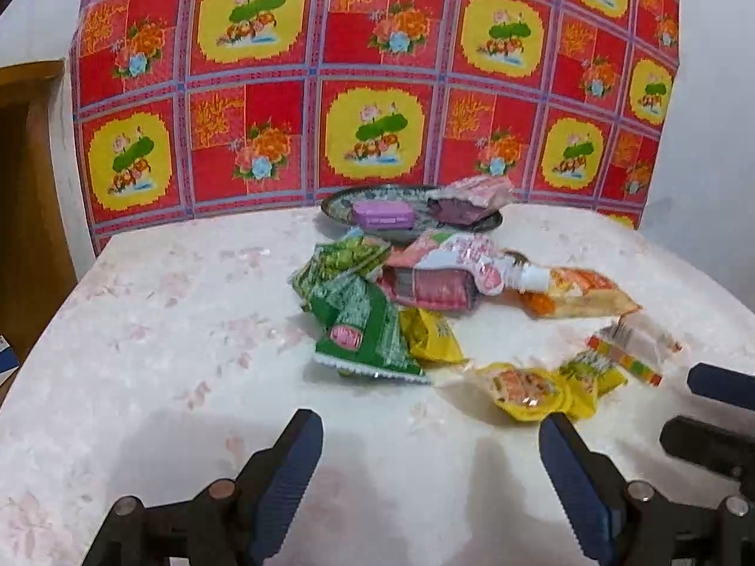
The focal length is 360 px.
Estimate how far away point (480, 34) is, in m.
0.330
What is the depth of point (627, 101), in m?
0.433
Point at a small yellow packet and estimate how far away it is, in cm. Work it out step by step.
Pixel: (432, 341)
Edge pixels: (408, 346), (450, 326)
Size in the image = √((450 - 408)² + (346 - 326)²) = 47 px
True size ≈ 2.4 cm
Depth = focal length × true size / size in the image = 360 × 2.4 / 47 = 18.4 cm
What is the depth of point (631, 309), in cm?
24.2
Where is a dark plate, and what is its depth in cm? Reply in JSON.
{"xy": [340, 205], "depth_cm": 35.2}
